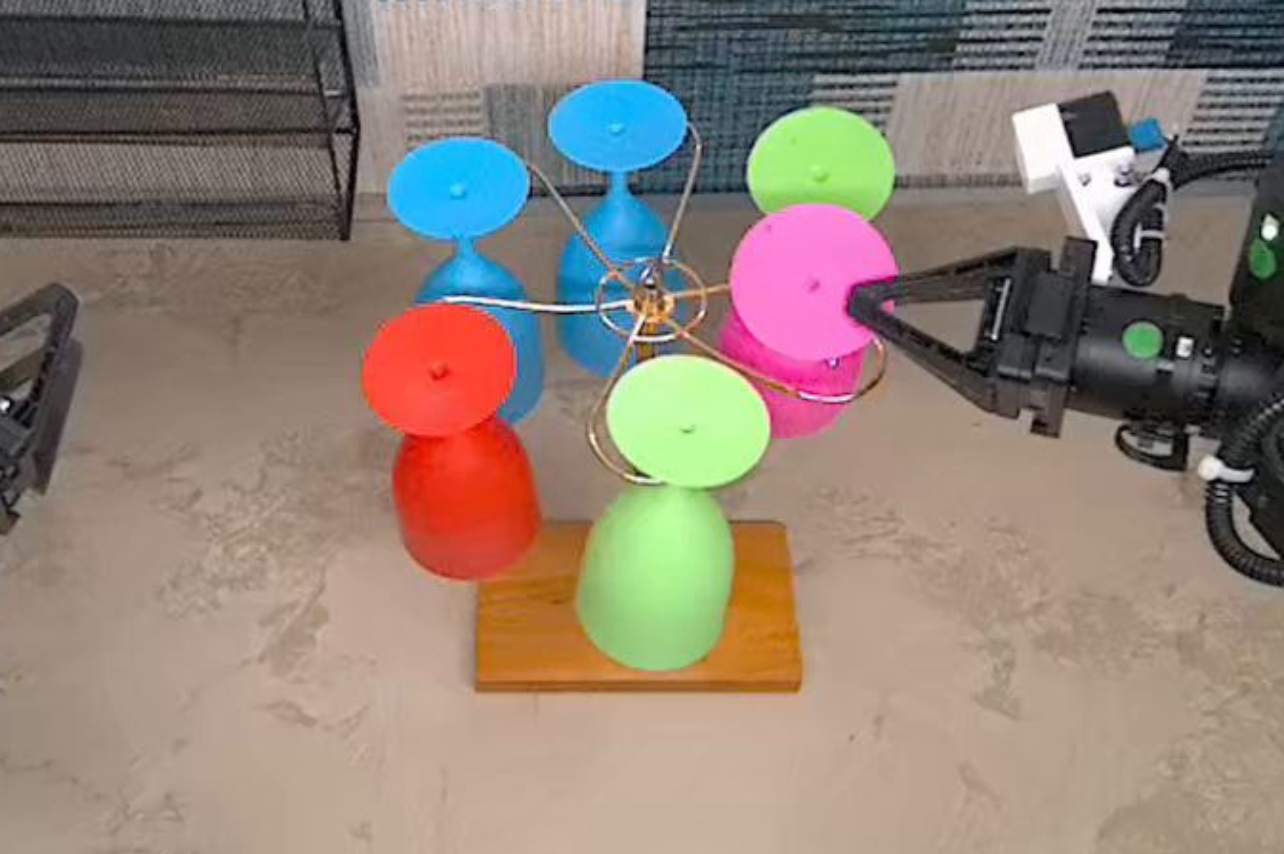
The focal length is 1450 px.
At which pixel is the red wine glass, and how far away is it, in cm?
(441, 376), 70.2 cm
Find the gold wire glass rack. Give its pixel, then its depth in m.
(655, 296), 0.735 m
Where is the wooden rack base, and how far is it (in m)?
(521, 616), 0.969 m
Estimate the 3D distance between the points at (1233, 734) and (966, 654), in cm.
17.0
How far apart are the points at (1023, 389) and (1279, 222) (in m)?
0.12
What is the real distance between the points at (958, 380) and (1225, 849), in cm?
45.1
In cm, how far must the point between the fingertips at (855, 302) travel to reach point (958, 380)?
6.2
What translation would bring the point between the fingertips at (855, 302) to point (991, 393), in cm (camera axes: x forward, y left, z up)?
-4.8, -4.7, -4.1
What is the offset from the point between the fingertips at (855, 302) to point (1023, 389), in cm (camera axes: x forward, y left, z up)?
-6.8, -5.5, -3.8
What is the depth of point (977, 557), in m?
1.01
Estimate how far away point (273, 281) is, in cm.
118.5
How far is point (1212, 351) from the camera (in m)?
0.59
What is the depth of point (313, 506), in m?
1.04
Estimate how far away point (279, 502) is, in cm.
104.7
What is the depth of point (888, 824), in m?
0.90
